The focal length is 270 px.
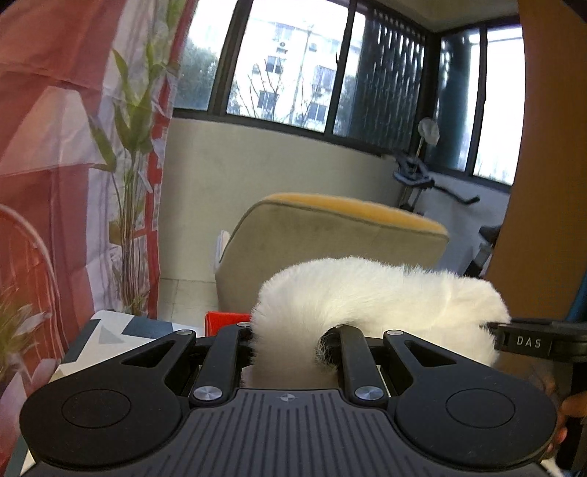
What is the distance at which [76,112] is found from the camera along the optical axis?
295 millimetres

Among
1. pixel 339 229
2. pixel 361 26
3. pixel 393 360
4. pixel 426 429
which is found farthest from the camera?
pixel 361 26

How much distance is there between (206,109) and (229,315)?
1.54 m

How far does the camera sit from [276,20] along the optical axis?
137.5 centimetres

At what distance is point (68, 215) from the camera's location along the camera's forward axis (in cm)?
34.9

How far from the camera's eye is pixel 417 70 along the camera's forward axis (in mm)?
1724

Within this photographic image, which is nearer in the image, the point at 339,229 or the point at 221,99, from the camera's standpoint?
the point at 339,229

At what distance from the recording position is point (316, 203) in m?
0.41

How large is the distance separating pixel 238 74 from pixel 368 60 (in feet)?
3.17

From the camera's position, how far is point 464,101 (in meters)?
1.46

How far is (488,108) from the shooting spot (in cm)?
124.4

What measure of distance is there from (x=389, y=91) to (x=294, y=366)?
2198mm

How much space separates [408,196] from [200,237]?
129.1 cm

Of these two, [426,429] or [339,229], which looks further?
[339,229]

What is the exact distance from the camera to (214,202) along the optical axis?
5.220ft

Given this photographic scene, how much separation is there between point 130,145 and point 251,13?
1545 millimetres

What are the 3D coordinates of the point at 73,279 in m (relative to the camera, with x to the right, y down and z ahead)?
(-0.400, 0.060, 0.391)

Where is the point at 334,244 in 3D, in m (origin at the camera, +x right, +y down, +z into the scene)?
(0.072, -0.004, 0.439)

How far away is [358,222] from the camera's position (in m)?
0.41

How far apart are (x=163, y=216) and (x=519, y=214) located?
5.633 feet

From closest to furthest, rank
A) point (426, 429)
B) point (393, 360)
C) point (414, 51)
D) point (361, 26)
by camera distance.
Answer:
point (426, 429), point (393, 360), point (361, 26), point (414, 51)

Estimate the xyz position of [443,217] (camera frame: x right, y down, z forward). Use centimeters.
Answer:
(93.6, -18.1, 146.6)

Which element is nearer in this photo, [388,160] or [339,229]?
[339,229]
